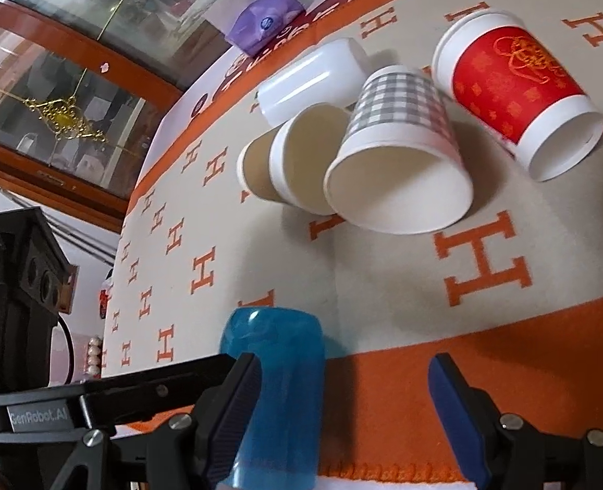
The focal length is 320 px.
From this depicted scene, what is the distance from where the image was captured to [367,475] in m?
0.140

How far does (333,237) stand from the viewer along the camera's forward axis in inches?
8.56

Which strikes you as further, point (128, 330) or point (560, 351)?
point (128, 330)

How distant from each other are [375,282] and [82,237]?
1624 mm

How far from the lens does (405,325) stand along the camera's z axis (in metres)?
0.160

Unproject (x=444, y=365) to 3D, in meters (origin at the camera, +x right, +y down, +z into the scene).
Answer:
(0.049, 0.041, 0.097)

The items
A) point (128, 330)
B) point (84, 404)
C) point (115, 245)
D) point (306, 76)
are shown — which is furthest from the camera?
point (115, 245)

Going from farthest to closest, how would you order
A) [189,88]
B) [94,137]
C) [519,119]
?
[94,137], [189,88], [519,119]

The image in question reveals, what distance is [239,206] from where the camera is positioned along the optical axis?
1.043ft

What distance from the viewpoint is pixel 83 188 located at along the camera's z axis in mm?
1139

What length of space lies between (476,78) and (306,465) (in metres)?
0.212

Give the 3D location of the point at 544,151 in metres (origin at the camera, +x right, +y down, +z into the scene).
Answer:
(0.113, -0.049, 0.115)

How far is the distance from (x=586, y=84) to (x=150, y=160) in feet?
2.704

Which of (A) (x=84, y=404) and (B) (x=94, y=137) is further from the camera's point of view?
(B) (x=94, y=137)

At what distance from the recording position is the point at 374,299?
0.179 metres

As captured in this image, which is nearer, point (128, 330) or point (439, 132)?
point (439, 132)

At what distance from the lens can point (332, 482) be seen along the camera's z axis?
15.3cm

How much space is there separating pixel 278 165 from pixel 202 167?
0.941ft

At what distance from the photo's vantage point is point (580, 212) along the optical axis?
4.41 inches

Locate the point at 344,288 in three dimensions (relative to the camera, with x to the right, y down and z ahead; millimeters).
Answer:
(27, 27, 196)

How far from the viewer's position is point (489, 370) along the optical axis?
12.1 cm

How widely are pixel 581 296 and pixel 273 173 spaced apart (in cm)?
17.8

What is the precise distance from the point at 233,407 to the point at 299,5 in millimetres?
584
